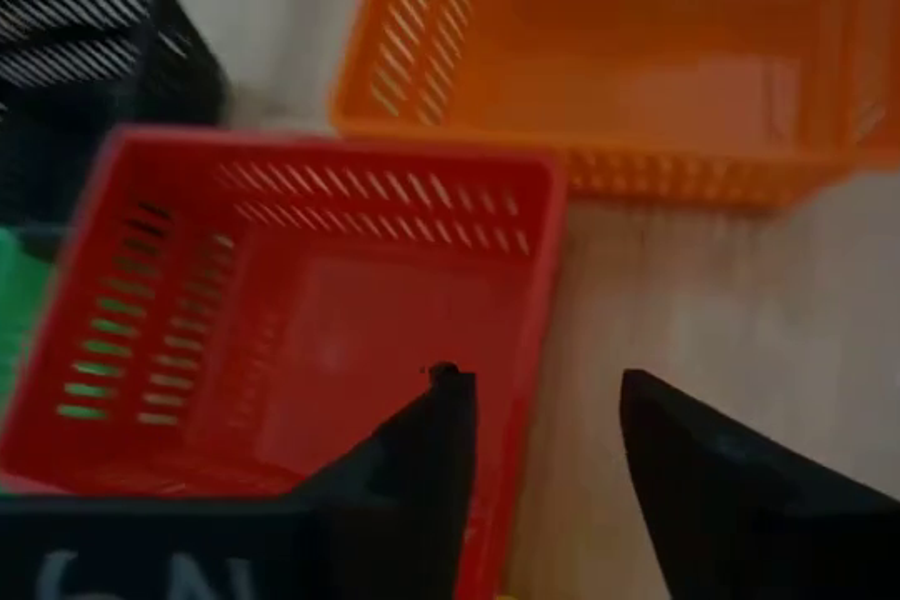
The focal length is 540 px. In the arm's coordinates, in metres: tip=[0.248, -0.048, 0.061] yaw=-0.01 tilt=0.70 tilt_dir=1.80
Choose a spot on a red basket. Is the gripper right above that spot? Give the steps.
Red basket: pixel (289, 269)
Where the gripper would land: (586, 434)
Gap right in the image ≈ -0.117 m
Gap up in the image ≈ 0.067 m
Image right, in the arm's axes = (cos(yaw), sin(yaw)) = (cos(-0.01), sin(-0.01)) = (1.000, -0.010)
Image up, in the arm's axes = (-sin(yaw), cos(yaw)) = (0.010, 1.000)
Move = gap right × image right + gap up × image up = -0.117 × (1.000, -0.010) + 0.067 × (0.010, 1.000) = (-0.116, 0.068) m
New position = tip + move = (0.248, -0.048) + (-0.116, 0.068) = (0.132, 0.020) m
Distance to move = √((-0.116)² + 0.068²) = 0.134 m
Lined up (within 0.02 m)? 0.134 ≥ 0.02, so no
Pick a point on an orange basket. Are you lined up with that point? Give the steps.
Orange basket: pixel (717, 102)
Where the gripper would land: (586, 434)
Gap right in the image ≈ 0.055 m
Gap up in the image ≈ 0.118 m
Image right, in the arm's axes = (cos(yaw), sin(yaw)) = (cos(-0.01), sin(-0.01)) = (1.000, -0.010)
Image up, in the arm's axes = (-sin(yaw), cos(yaw)) = (0.010, 1.000)
Move = gap right × image right + gap up × image up = 0.055 × (1.000, -0.010) + 0.118 × (0.010, 1.000) = (0.056, 0.117) m
New position = tip + move = (0.248, -0.048) + (0.056, 0.117) = (0.304, 0.069) m
Distance to move = √(0.056² + 0.117²) = 0.130 m
Lined up (within 0.02 m)? 0.130 ≥ 0.02, so no
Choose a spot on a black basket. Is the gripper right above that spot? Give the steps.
Black basket: pixel (89, 65)
Where the gripper would land: (586, 434)
Gap right in the image ≈ -0.215 m
Gap up in the image ≈ 0.166 m
Image right, in the arm's axes = (cos(yaw), sin(yaw)) = (cos(-0.01), sin(-0.01)) = (1.000, -0.010)
Image up, in the arm's axes = (-sin(yaw), cos(yaw)) = (0.010, 1.000)
Move = gap right × image right + gap up × image up = -0.215 × (1.000, -0.010) + 0.166 × (0.010, 1.000) = (-0.213, 0.168) m
New position = tip + move = (0.248, -0.048) + (-0.213, 0.168) = (0.035, 0.120) m
Distance to move = √((-0.213)² + 0.168²) = 0.271 m
Lined up (within 0.02 m)? 0.271 ≥ 0.02, so no
